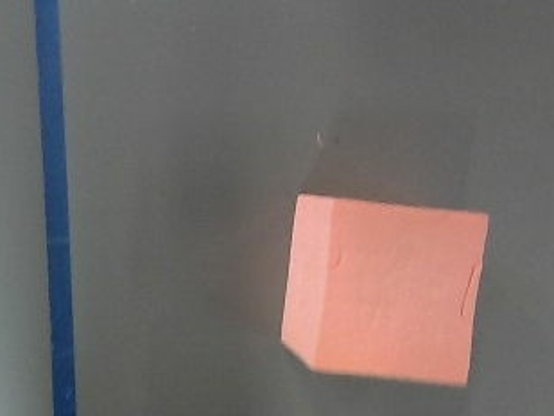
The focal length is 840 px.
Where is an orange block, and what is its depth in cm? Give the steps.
Pixel: (382, 287)
Edges: (374, 376), (392, 204)
Apparent size = √((392 − 374)² + (376 − 204)²) = 173 px
Actual size ≈ 6.3 cm
Distance = focal length × actual size ÷ apparent size = 840 × 6.3 ÷ 173 = 30.6 cm
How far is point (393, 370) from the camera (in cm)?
30.7
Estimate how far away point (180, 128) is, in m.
0.351
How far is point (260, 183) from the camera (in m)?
0.357
